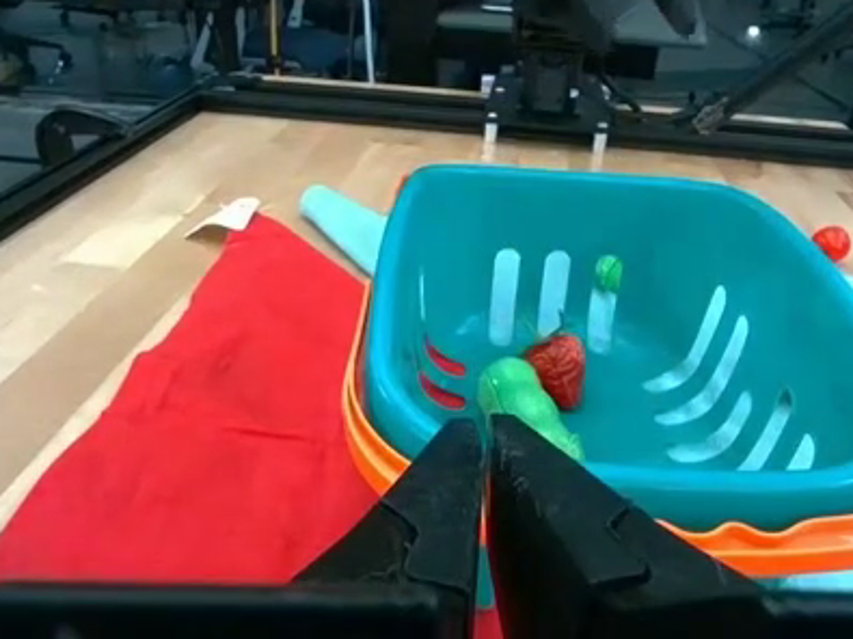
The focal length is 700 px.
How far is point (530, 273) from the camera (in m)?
0.37
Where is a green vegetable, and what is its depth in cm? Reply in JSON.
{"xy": [515, 396], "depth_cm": 28.7}
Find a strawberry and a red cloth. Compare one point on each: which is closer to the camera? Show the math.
Strawberry: pixel (553, 355), depth ≈ 32.8 cm
Red cloth: pixel (204, 491), depth ≈ 27.3 cm
Depths: 27.3 < 32.8
Closer: red cloth
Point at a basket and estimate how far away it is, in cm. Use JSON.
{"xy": [741, 424], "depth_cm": 28.8}
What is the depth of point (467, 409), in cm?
32.4
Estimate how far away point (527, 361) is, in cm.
33.2
